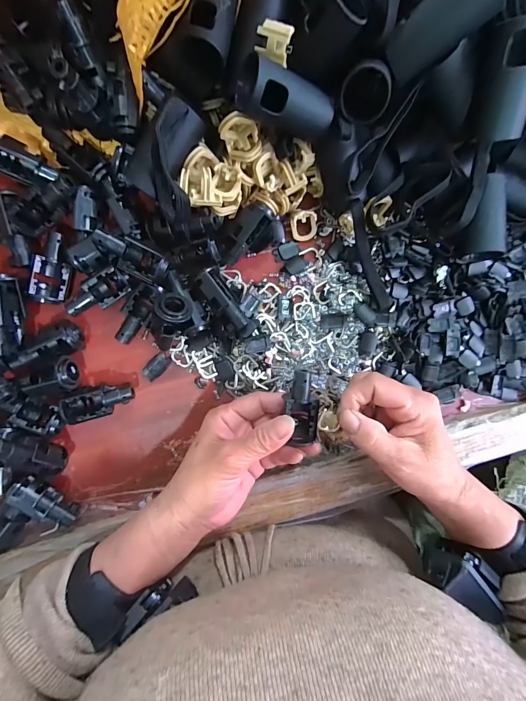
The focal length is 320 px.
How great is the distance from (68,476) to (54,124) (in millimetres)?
277

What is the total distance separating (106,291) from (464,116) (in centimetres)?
30.0

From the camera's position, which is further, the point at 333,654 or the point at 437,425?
the point at 437,425

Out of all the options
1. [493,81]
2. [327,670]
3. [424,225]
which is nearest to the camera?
[327,670]

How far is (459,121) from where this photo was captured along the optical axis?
0.238 meters

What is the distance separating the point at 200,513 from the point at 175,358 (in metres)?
0.123

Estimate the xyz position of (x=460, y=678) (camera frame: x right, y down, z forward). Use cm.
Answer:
(9.3, 15.4, 15.1)

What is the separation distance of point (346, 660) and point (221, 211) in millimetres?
280

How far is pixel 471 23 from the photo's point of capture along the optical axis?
0.190 meters

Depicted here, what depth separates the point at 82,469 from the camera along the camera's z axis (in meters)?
0.275

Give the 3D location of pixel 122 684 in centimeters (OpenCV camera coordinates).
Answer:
(-6.8, 16.3, 15.7)

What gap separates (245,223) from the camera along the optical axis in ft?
0.817

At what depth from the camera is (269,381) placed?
282mm

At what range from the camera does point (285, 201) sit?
10.12 inches

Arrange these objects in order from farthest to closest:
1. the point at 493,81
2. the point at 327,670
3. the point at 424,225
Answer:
the point at 424,225, the point at 493,81, the point at 327,670

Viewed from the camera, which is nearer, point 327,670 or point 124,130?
point 327,670

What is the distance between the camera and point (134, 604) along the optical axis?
8.93 inches

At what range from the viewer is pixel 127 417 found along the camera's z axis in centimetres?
27.6

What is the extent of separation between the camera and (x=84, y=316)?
266 millimetres

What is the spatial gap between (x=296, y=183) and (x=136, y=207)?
0.415 feet

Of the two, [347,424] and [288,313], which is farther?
[288,313]

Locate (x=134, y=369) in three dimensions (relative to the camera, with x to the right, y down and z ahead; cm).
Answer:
(-10.9, 1.6, 27.4)

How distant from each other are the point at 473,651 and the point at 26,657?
0.825 ft
